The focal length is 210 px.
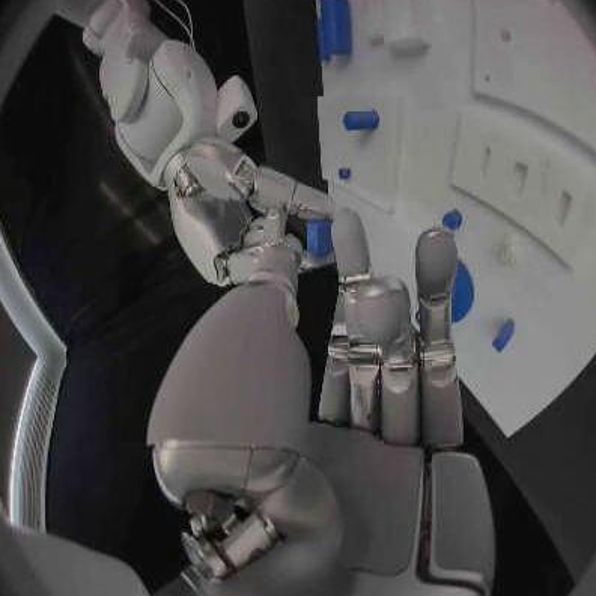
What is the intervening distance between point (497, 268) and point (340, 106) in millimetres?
215

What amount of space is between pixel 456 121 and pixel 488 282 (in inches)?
4.31

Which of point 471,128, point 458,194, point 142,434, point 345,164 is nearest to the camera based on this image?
point 471,128

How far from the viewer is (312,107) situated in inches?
10.43

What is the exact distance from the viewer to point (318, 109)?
23.8 centimetres

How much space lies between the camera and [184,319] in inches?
38.74

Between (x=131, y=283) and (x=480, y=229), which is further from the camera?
(x=131, y=283)

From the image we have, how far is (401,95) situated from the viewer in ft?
0.469

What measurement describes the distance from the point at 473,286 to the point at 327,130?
230 millimetres

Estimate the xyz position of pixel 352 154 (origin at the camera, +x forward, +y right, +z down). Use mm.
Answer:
(217, 63, -137)

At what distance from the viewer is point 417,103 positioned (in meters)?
0.131

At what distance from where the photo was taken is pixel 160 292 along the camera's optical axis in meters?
1.181

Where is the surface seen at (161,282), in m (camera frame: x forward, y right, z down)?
(1.249, -0.938, -0.094)

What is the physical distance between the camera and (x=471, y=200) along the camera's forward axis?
0.121m

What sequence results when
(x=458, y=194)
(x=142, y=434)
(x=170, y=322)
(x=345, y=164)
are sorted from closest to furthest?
(x=458, y=194) < (x=345, y=164) < (x=142, y=434) < (x=170, y=322)

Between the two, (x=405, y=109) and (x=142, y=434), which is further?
(x=142, y=434)

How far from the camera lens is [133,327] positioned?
1.027 metres

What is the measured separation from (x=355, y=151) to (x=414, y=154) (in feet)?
0.244

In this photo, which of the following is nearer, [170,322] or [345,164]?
[345,164]

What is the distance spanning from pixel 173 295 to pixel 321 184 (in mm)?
1137

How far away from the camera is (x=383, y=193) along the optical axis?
20.1 cm

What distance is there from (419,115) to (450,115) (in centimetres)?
3.1

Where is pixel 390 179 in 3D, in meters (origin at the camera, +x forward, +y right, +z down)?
(0.185, 0.093, -0.098)
